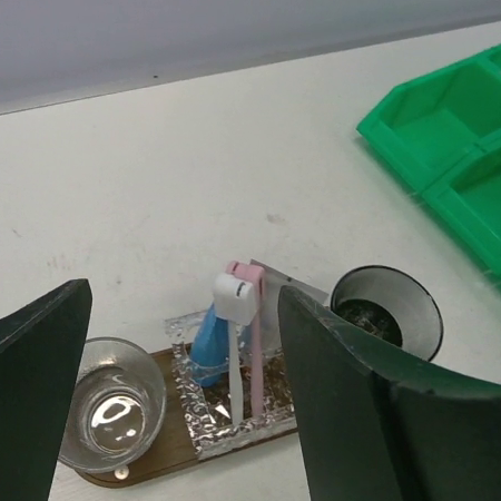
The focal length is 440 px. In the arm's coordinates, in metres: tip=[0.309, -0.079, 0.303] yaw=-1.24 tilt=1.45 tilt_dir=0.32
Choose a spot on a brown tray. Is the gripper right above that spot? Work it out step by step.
Brown tray: at (170, 454)
Going straight down, the gripper lands at: (176, 426)
Gap right in the image ≈ -0.003 m
Gap up in the image ≈ -0.022 m
Image right, in the arm's axes = (cos(yaw), sin(yaw)) = (cos(-1.24), sin(-1.24)) = (0.325, -0.946)
Image up, in the arm's axes = (-sin(yaw), cos(yaw)) = (0.946, 0.325)
Move = gap right × image right + gap up × image up = -0.003 × (0.325, -0.946) + (-0.022) × (0.946, 0.325) = (-0.022, -0.004) m
New position = tip + move = (0.309, -0.079) + (-0.022, -0.004) = (0.287, -0.083) m
Length of the move = √((-0.022)² + (-0.004)²) = 0.022 m
Lined up (within 0.02 m)? 0.022 ≥ 0.02, so no
